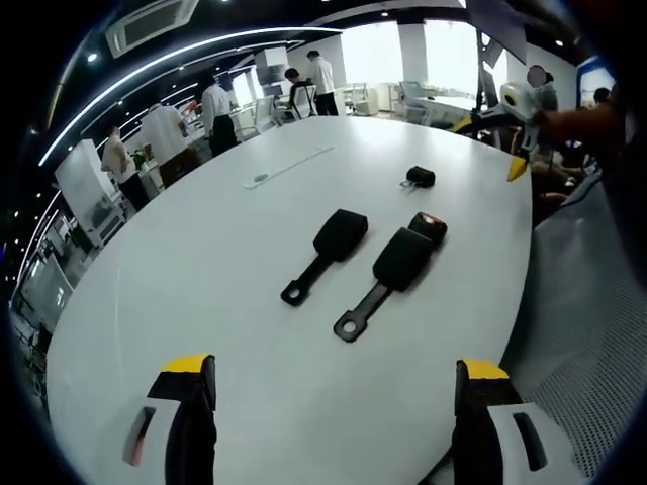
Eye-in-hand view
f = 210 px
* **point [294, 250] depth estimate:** 31 centimeters
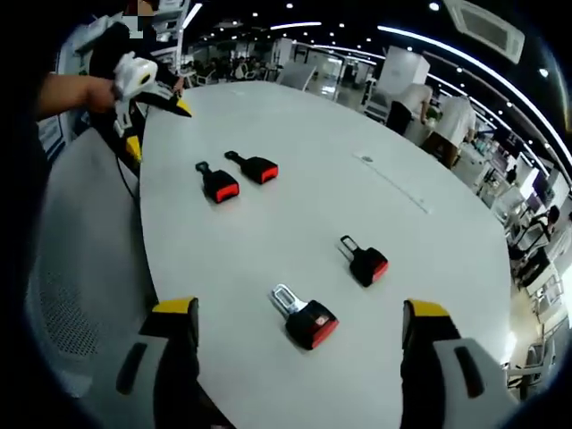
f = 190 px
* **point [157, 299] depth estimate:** 19 centimeters
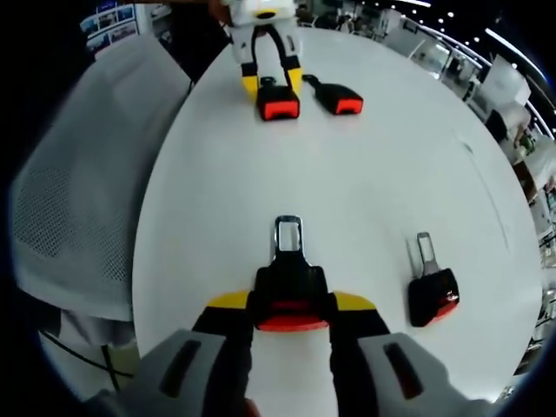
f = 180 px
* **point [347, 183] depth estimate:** 17 centimeters
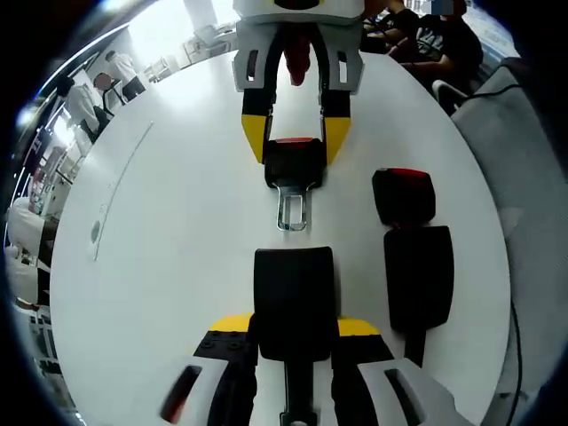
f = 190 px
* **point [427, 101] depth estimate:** 20 centimeters
